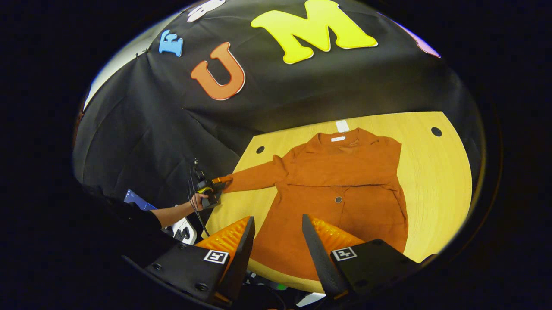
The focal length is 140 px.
- Which is nearer in depth, the surface at [292, 117] or the surface at [325, 154]? Format: JSON
- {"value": "surface at [325, 154]"}
- Next, the distance between the surface at [292, 117] and the surface at [304, 107]. Use cm. Format: JSON
- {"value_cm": 8.9}
- Verify: the surface at [189, 221] has smaller depth from the camera than the surface at [364, 97]. Format: JSON
- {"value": false}
- quick q: the surface at [320, 101] under 38cm from the cam? Format: JSON
- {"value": false}
- How far away does the surface at [304, 107] sit from the point where this was shot? Use cm. Format: JSON
- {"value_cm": 57.1}
